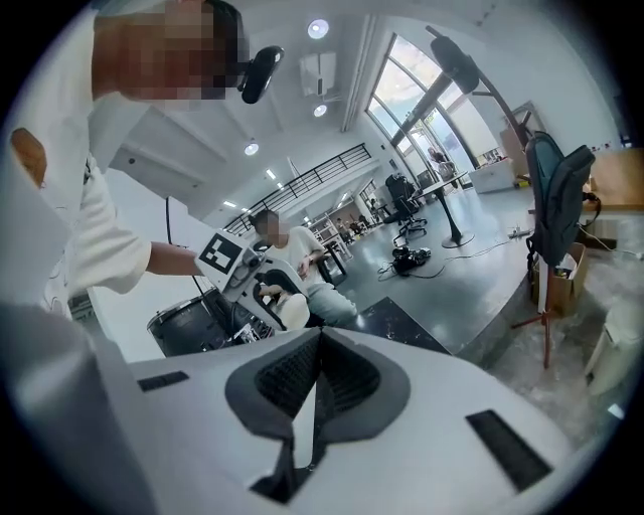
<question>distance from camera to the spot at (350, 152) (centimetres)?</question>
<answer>The depth is 584.8cm.</answer>
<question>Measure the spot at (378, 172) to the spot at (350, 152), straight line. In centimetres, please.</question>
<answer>Around 151.4cm.</answer>
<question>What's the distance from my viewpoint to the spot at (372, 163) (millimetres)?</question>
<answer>Roughly 5548mm.</answer>
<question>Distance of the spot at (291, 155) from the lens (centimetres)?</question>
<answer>601.0cm, roughly.</answer>
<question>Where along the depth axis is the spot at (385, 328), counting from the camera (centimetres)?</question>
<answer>It's roughly 37.3cm from the lens.</answer>
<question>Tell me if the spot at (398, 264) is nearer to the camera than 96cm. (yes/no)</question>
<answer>no</answer>
